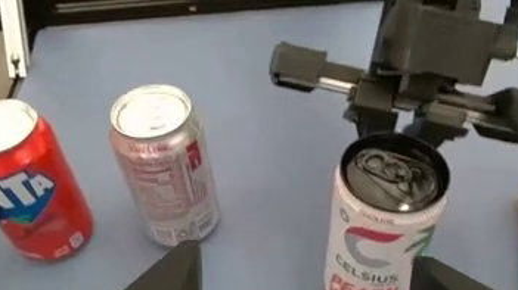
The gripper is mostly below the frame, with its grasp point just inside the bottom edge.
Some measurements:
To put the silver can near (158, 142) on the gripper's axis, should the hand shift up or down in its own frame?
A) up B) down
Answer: B) down
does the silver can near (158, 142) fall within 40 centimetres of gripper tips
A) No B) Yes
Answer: B) Yes
